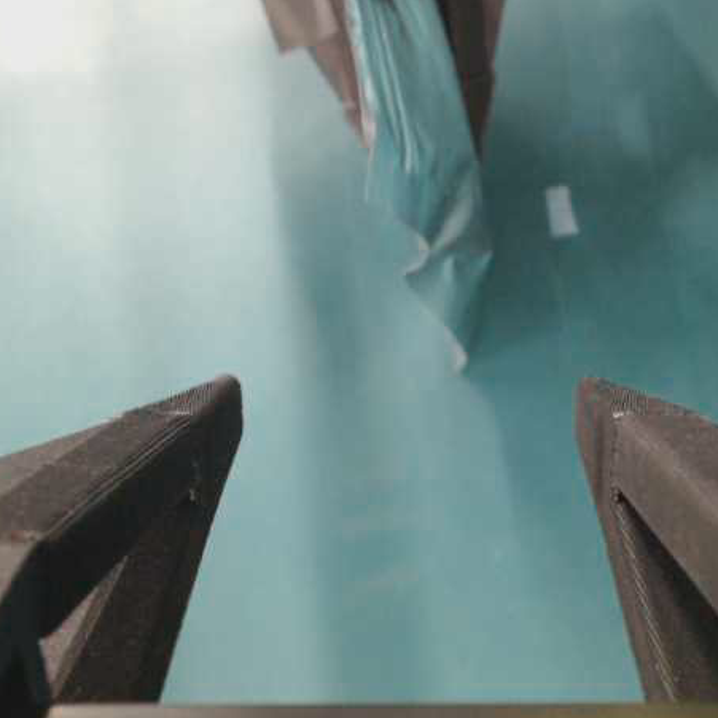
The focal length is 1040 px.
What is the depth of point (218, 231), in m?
0.375
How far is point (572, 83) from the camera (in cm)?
38.4
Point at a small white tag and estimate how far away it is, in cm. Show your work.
Pixel: (558, 196)
Endpoints: (554, 186), (566, 237)
Size in pixels = √((566 − 554)² + (237 − 186)²) = 52 px
Real size ≈ 2.0 cm
Depth = focal length × real size / size in pixels = 1040 × 2.0 / 52 = 40.0 cm
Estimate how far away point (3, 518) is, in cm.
9.6
